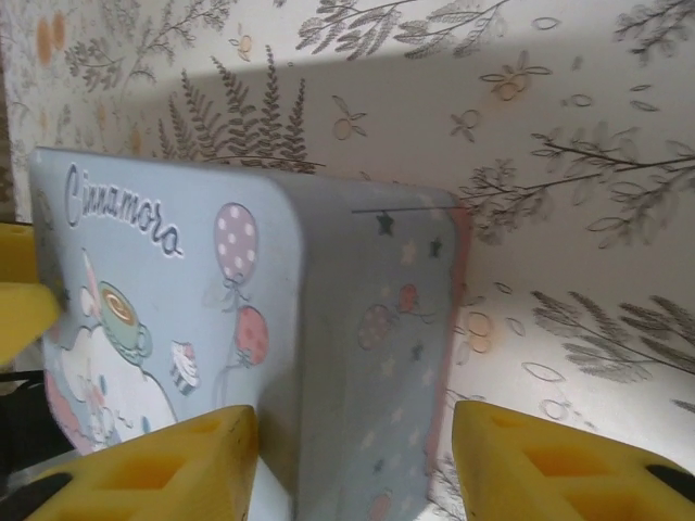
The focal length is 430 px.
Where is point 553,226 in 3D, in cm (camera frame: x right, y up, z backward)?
(5.6, 0.9, -11.8)

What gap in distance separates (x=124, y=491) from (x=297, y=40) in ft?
0.547

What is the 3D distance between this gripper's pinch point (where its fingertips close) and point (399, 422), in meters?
0.033

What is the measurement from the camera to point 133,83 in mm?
269

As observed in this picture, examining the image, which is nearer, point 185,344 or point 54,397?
point 185,344

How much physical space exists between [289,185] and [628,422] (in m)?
0.107

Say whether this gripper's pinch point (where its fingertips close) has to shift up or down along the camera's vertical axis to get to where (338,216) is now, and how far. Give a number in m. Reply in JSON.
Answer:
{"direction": "up", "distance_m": 0.044}

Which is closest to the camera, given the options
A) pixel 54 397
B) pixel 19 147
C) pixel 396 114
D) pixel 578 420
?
pixel 578 420

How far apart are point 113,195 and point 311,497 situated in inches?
3.88

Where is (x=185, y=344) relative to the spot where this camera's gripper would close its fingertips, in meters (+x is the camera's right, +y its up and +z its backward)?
(-0.043, 0.014, -0.015)

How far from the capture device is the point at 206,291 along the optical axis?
9.7cm

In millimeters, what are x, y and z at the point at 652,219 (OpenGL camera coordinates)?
(74, 10, -103)

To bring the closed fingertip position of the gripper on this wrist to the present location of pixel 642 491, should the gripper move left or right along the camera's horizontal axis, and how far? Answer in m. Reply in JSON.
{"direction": "right", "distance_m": 0.039}

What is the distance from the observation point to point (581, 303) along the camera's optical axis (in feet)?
0.377

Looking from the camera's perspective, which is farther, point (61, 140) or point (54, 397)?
point (61, 140)

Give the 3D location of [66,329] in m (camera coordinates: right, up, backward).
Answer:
(-0.116, -0.028, -0.171)

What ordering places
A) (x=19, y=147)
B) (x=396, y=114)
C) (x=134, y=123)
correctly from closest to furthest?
(x=396, y=114) → (x=134, y=123) → (x=19, y=147)

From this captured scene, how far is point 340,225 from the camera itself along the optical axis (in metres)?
0.082

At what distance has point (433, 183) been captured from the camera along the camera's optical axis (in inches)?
5.51

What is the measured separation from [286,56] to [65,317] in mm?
140

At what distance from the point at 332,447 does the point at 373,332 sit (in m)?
0.027

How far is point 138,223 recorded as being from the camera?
11.5 centimetres

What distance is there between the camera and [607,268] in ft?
0.361

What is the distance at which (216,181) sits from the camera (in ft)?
0.293

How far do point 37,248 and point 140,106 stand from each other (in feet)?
0.405

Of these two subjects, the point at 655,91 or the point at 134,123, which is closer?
the point at 655,91

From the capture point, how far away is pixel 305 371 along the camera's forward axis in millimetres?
82
